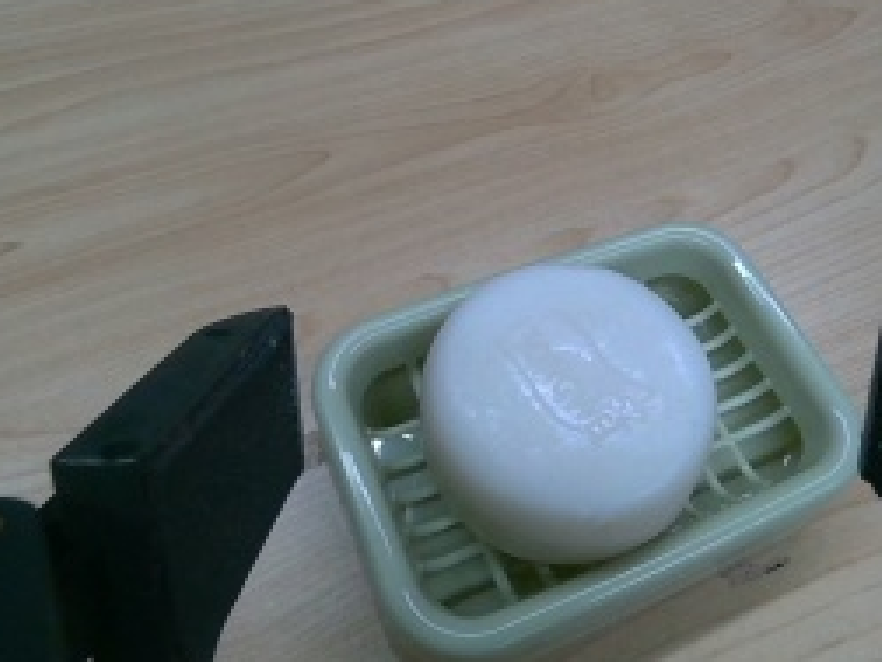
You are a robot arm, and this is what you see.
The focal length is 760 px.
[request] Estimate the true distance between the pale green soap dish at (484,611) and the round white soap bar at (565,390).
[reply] around 5.1 cm
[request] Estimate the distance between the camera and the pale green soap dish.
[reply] around 16.3 cm
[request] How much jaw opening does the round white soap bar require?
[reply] around 6.0 cm
